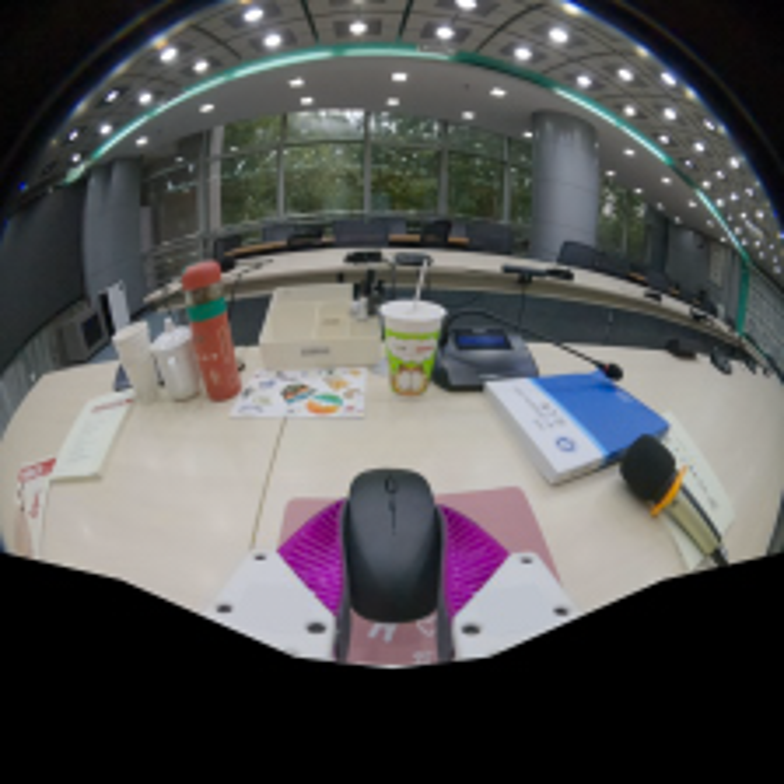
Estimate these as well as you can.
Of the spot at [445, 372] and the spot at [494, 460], the spot at [445, 372] is higher.
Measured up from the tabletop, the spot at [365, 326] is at 0.064 meters.
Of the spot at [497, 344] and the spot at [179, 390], the spot at [497, 344] is higher.
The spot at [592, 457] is 0.027 meters above the tabletop.
